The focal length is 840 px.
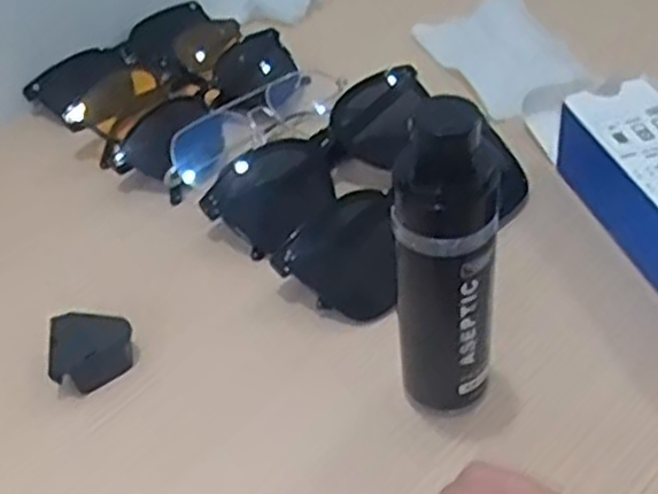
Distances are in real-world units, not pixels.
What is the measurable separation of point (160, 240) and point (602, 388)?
0.779 feet

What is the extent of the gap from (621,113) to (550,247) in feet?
0.24

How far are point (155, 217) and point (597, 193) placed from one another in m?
0.23

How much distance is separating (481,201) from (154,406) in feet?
0.69

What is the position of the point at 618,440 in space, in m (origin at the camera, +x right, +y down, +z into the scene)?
(0.116, 0.078, 0.340)

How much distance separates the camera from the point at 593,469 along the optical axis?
1.107 feet

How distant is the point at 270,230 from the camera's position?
1.420 ft

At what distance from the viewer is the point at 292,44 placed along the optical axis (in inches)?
23.22

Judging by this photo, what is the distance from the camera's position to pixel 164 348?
41.9cm

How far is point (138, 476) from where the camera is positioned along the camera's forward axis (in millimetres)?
404

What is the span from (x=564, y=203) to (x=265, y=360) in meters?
0.17

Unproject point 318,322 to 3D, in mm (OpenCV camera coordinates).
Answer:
(-5, 36, 400)

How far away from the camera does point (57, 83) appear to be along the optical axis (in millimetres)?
547

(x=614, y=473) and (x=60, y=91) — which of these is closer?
(x=614, y=473)

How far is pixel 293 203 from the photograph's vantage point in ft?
1.42

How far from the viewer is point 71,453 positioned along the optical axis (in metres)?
0.40

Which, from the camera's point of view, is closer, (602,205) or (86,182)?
(602,205)

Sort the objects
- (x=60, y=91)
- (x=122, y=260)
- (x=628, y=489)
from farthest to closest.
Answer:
(x=60, y=91), (x=122, y=260), (x=628, y=489)

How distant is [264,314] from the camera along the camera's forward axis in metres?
0.41

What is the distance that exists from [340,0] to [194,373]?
310mm

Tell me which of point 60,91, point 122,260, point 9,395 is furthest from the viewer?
point 60,91

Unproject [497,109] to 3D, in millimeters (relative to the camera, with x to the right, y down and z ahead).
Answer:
(101, -82, 503)

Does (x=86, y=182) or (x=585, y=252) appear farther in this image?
(x=86, y=182)
